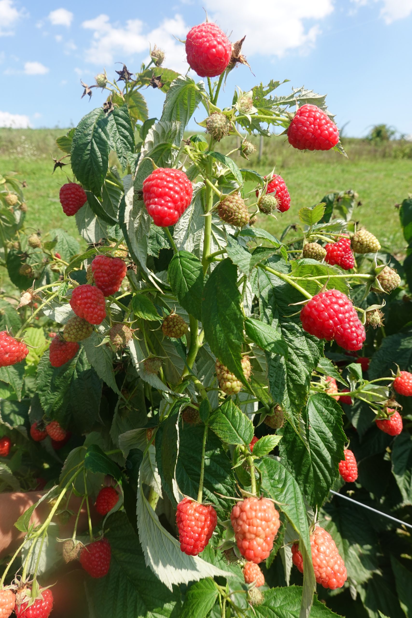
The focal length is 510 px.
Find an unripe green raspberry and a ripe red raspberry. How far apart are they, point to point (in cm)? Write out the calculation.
Unripe green raspberry: at (230, 377), depth ≈ 22.5 cm
Ripe red raspberry: at (255, 527), depth ≈ 20.4 cm
Gap in the image plane ≈ 5.7 cm
Depth gap = 22.5 - 20.4 = 2.1 cm
Total distance = sqrt(gap in the image plane^2 + depth gap^2) = sqrt(5.7^2 + 2.1^2) = 6.1 cm
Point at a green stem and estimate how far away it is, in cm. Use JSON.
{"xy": [202, 466], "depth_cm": 22.6}
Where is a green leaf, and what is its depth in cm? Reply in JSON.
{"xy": [224, 316], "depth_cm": 20.8}
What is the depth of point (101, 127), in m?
0.27
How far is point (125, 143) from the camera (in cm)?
28.5
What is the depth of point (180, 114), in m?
0.25
